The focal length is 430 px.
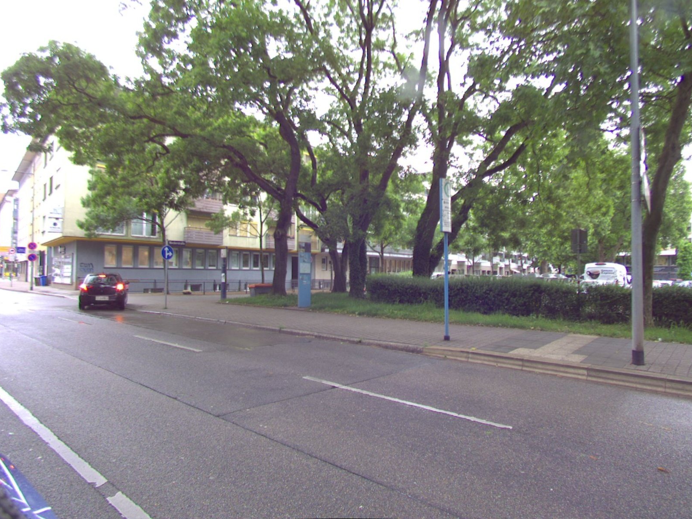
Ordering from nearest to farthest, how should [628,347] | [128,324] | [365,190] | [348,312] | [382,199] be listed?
[628,347] → [128,324] → [348,312] → [382,199] → [365,190]

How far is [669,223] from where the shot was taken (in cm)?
4894

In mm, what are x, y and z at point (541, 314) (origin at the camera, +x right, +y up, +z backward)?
(6062, -1651, -13357)

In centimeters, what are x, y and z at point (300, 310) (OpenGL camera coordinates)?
(-167, -184, -1589)

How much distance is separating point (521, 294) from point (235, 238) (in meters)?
32.7

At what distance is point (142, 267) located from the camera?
36004 millimetres

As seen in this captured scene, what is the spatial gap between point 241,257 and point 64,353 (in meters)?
36.2

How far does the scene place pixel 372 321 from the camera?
13.1 metres

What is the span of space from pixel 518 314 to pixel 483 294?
123 cm

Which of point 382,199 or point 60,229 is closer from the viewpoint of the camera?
point 382,199

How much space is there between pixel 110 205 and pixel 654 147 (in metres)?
28.0

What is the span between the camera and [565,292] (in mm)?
12941

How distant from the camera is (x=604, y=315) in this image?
12.3 meters

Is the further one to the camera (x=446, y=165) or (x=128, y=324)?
(x=446, y=165)

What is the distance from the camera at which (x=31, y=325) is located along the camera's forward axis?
12206mm

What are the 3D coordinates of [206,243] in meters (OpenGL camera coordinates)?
(-12.43, 1.39, -38.66)

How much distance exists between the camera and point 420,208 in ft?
70.7

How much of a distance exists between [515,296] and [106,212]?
74.9ft

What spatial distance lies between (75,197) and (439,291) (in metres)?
28.4

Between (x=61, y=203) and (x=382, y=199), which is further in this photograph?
(x=61, y=203)

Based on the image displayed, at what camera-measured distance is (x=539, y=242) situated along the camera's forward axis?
42.0m

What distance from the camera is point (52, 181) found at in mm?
36308

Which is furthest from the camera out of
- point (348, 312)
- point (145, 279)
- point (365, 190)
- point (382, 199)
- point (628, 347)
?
point (145, 279)
